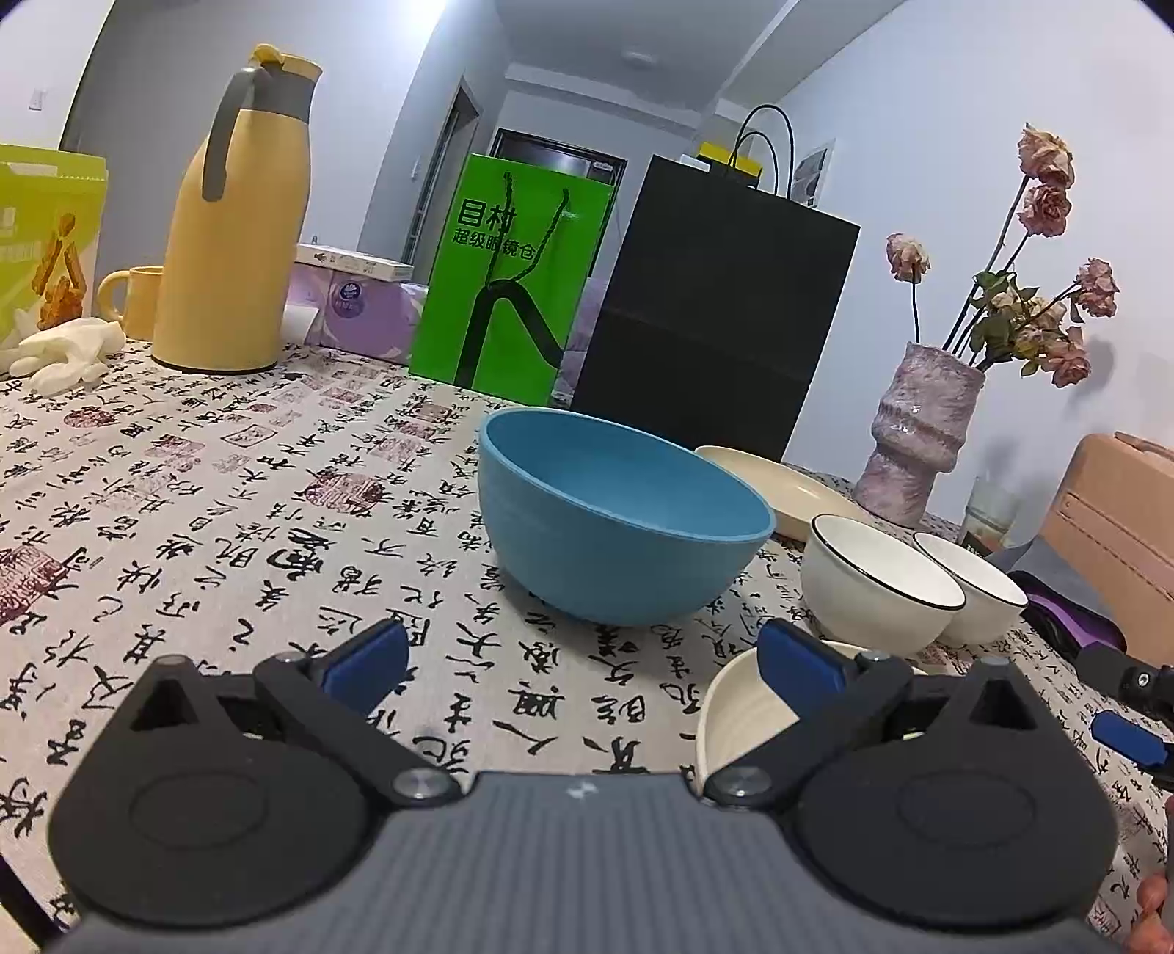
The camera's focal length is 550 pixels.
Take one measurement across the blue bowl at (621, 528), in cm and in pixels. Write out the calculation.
True size ≈ 12.4 cm
Opposite edges: (478, 480), (742, 568)
Apparent size = √((742 − 478)² + (568 − 480)²) = 278 px
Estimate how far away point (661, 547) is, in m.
0.211
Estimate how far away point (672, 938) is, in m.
0.036
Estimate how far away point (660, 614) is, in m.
0.243
